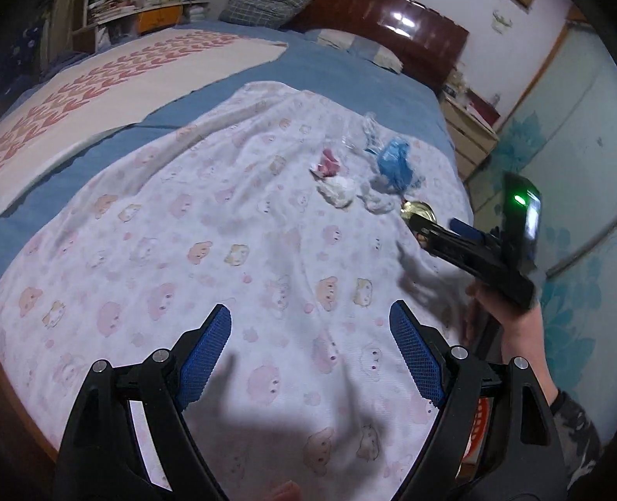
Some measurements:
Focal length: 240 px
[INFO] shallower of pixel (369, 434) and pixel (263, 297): pixel (369, 434)
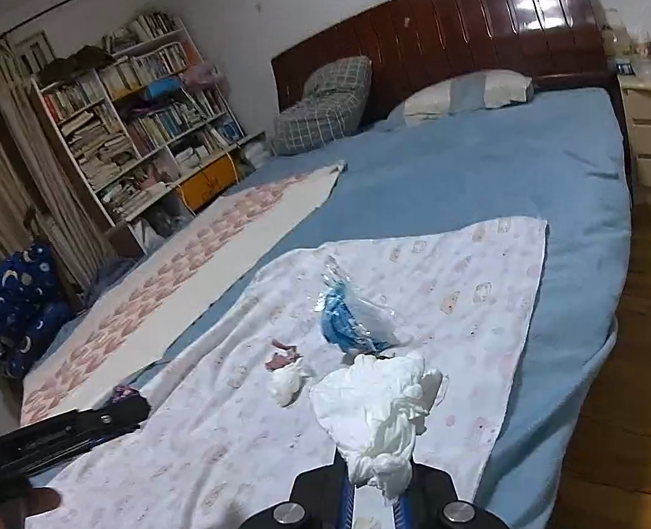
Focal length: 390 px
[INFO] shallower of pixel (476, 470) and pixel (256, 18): pixel (476, 470)
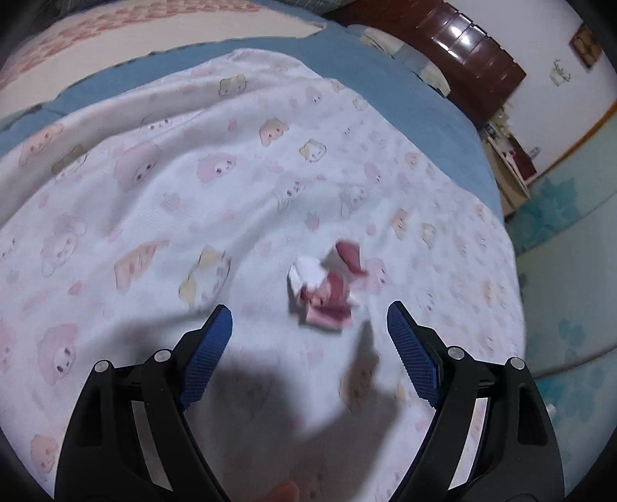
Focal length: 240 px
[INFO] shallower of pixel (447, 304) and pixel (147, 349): pixel (147, 349)
